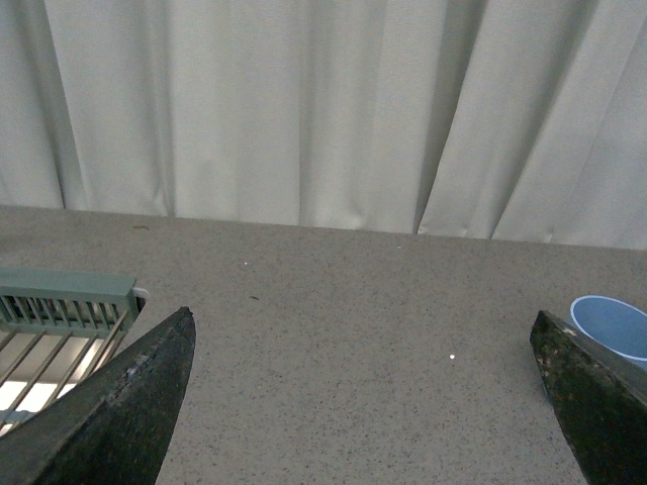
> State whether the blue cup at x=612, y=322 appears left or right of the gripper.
right
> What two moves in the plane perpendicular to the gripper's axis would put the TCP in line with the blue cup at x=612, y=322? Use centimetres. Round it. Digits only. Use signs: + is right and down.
[28, 20]
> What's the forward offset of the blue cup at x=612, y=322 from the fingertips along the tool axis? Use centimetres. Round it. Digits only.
23
